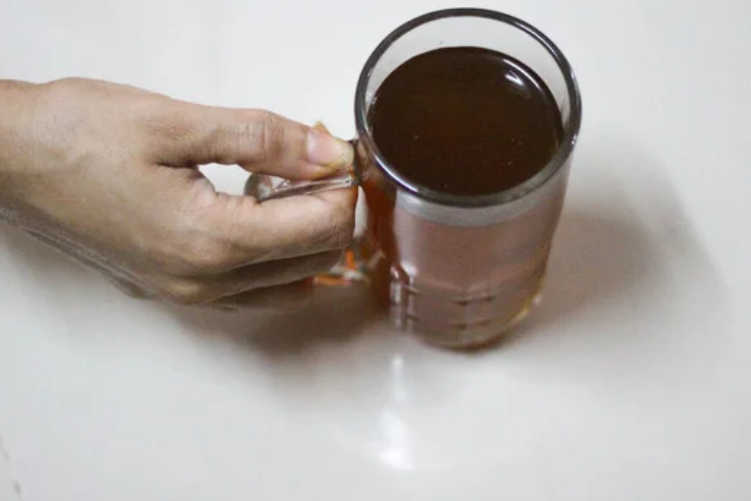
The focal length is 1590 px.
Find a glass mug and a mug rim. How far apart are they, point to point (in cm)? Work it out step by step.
Glass mug: pixel (448, 231), depth ≈ 54.5 cm
Mug rim: pixel (472, 198), depth ≈ 52.3 cm
Offset in the image plane ≈ 1.3 cm
Depth offset = 54.5 - 52.3 = 2.2 cm
Distance = √(offset in the image plane² + depth offset²) = √(1.3² + 2.2²) = 2.6 cm
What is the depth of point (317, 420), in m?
0.621
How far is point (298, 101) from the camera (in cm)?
67.0
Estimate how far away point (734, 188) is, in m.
0.638
